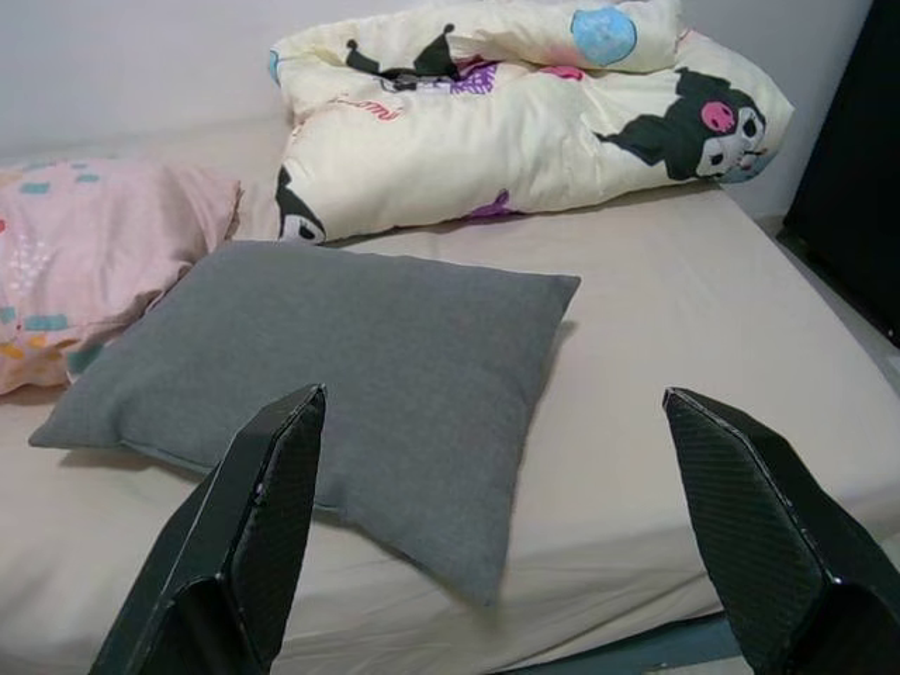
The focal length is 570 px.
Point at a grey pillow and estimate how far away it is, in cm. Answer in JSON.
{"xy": [353, 366], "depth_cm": 43.9}
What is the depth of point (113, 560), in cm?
45.8
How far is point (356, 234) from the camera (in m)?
0.724
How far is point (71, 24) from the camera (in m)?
0.854
